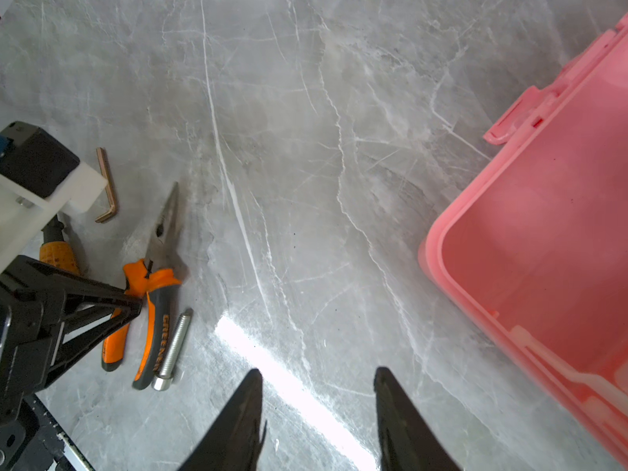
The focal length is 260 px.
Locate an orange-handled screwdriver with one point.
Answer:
[58,252]

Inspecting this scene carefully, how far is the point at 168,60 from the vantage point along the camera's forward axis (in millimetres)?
271

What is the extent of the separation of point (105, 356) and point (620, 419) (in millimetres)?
344

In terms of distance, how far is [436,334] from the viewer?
20.4cm

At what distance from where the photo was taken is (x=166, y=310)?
0.749 feet

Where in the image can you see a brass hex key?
(108, 192)

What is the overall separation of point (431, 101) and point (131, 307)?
30.1cm

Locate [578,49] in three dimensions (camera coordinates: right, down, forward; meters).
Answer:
(0.207, -0.137, 0.206)

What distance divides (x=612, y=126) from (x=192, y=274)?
1.150ft

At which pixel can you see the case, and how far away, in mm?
(572, 228), 191 mm

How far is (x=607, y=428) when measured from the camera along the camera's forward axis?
12.2 cm

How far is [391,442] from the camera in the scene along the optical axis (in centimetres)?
7.7

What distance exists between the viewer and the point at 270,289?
229 mm

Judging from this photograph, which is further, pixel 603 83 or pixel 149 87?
pixel 149 87

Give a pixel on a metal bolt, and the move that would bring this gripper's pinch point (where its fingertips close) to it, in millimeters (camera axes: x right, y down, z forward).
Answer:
(174,347), offset (-123, 42, 140)

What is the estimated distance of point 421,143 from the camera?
21.9 centimetres

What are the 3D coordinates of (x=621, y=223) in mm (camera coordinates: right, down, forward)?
(217, -8, 185)

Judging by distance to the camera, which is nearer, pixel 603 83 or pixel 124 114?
pixel 603 83

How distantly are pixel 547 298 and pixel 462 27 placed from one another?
0.705 feet

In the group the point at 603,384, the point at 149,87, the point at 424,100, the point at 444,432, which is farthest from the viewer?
the point at 149,87

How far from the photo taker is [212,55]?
0.262 m
